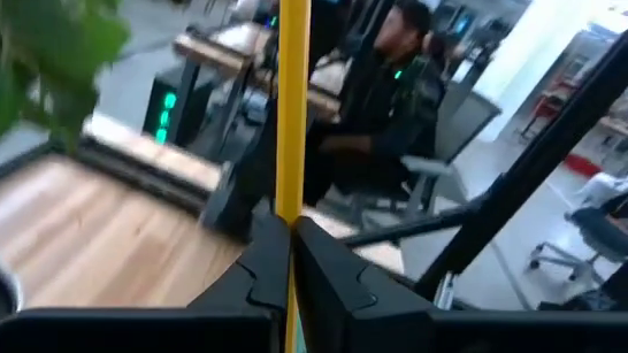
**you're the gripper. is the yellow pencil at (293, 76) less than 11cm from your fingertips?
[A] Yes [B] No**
[A] Yes

